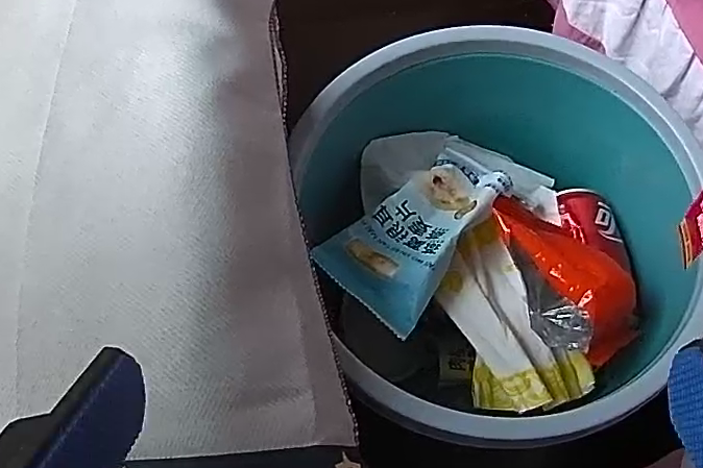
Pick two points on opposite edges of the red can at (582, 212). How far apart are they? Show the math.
Physical size ≈ 5.8 cm
Edge pixels: (558, 192), (627, 249)
Size in the image = √((627 − 558)² + (249 − 192)²) = 89 px
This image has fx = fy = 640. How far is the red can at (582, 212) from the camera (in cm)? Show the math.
Depth = focal length × physical size / size in the image = 640 × 5.8 / 89 = 41.7 cm
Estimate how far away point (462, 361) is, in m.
0.35
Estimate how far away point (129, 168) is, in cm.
26.0
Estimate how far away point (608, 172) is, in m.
0.41
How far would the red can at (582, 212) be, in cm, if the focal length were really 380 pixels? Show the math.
Depth = focal length × physical size / size in the image = 380 × 5.8 / 89 = 24.8 cm
